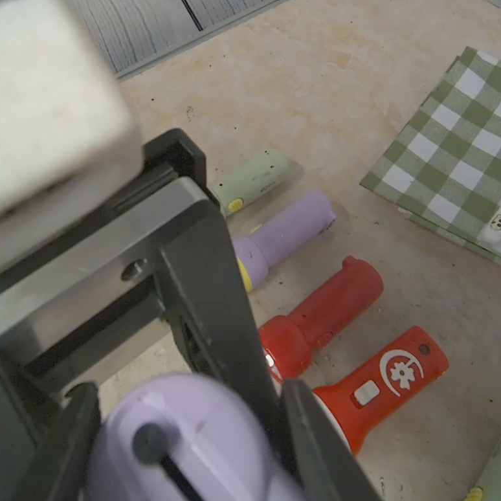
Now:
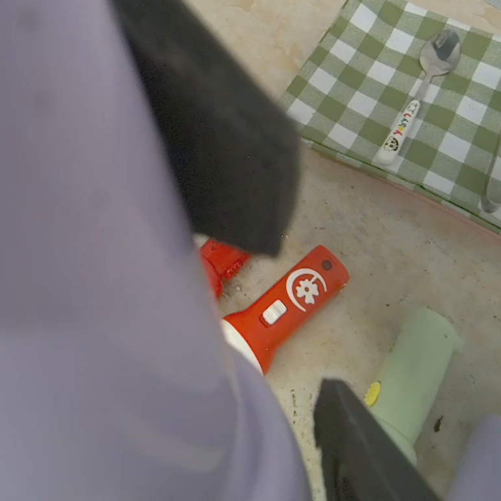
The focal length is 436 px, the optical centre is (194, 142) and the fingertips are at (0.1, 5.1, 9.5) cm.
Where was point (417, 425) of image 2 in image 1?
out of view
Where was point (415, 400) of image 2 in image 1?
out of view
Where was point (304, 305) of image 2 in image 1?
[398, 390]
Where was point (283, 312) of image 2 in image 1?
[376, 394]
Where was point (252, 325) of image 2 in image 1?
[342, 402]
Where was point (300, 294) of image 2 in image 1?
[395, 377]
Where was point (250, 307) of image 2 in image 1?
[341, 382]
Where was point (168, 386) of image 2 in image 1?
out of view
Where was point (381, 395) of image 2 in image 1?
out of view
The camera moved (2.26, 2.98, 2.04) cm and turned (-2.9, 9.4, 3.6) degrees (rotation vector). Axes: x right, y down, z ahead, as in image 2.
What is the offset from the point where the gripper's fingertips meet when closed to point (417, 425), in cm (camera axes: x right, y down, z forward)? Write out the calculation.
Same point in image 1: out of view, so can't triangulate
Depth ≈ 28.5 cm
Right of the camera ≈ 14.6 cm
Down from the camera ≈ 17.2 cm
From the fingertips = (right, down, depth) - fingertips = (14.6, 17.2, 28.5) - (0.1, 5.1, 9.5) = (14.5, 12.1, 19.0) cm
Would the fingertips close on that exact spot? no
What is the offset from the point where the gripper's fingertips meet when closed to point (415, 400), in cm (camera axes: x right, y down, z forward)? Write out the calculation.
Same point in image 1: out of view, so can't triangulate
Depth ≈ 29.0 cm
Right of the camera ≈ 14.7 cm
Down from the camera ≈ 16.0 cm
From the fingertips = (right, down, depth) - fingertips = (14.7, 16.0, 29.0) - (0.1, 5.1, 9.5) = (14.6, 10.9, 19.5) cm
Would the fingertips close on that exact spot? no
